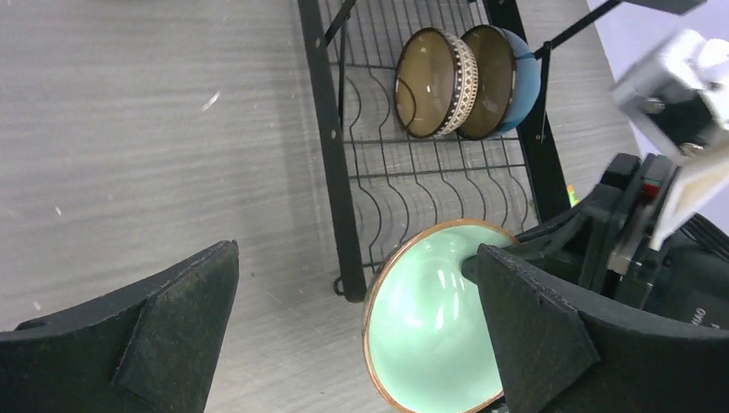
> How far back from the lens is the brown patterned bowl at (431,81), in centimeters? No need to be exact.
44 cm
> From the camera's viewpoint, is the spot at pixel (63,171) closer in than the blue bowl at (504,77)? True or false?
True
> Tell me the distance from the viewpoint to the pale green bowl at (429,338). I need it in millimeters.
264 mm
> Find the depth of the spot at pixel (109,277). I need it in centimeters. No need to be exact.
32 cm
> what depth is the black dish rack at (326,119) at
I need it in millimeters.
382 mm
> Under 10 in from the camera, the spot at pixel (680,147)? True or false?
True
